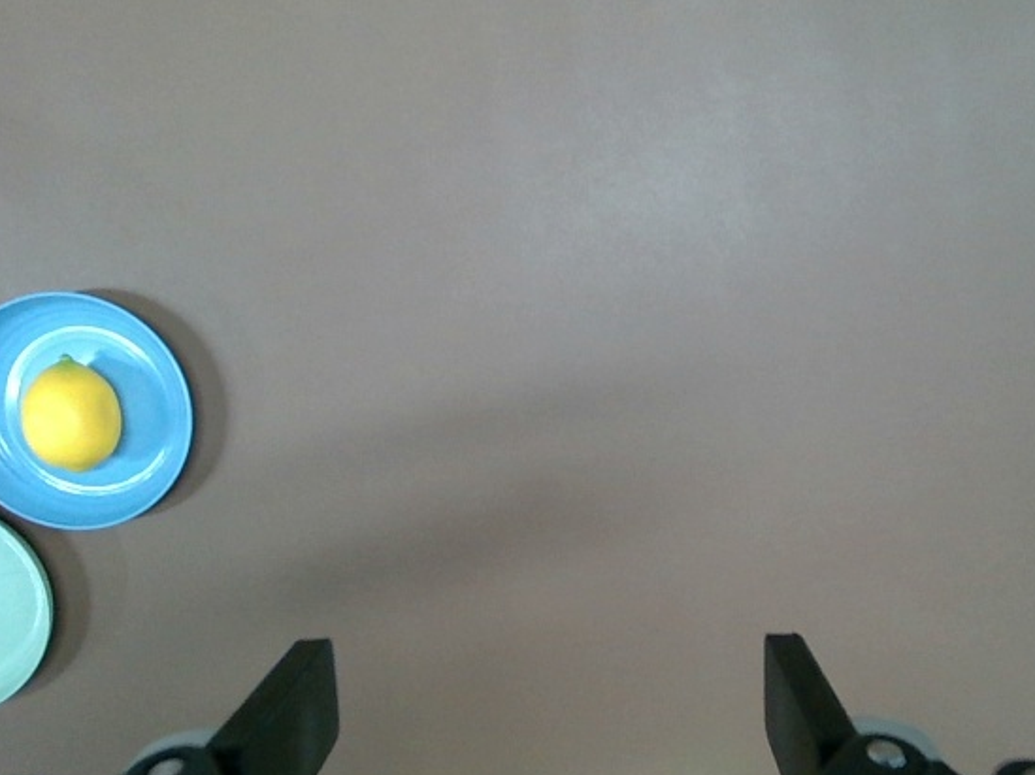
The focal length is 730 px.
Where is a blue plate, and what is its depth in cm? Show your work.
Pixel: (40, 329)
Edges: (92, 296), (92, 528)
Span in pixels = 528 − 296 = 232 px
Real span ≈ 19.5 cm
Distance from the camera = focal length × real span / span in pixels = 730 × 19.5 / 232 = 61.4 cm
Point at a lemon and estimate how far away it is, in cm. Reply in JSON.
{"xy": [70, 404], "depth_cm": 55.9}
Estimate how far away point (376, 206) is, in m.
0.596
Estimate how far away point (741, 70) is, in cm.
58.6
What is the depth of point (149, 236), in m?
0.597
